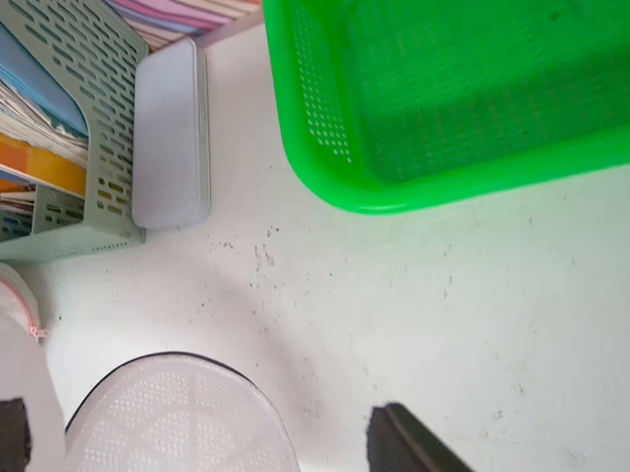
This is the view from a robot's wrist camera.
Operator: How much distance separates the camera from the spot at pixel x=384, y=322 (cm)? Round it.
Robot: 35 centimetres
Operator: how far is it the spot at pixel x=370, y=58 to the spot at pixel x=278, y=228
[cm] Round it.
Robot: 17 centimetres
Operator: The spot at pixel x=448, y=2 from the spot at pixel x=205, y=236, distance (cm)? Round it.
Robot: 30 centimetres
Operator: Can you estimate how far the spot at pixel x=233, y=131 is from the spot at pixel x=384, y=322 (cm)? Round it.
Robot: 23 centimetres
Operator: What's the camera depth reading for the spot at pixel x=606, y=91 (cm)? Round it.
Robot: 33 centimetres
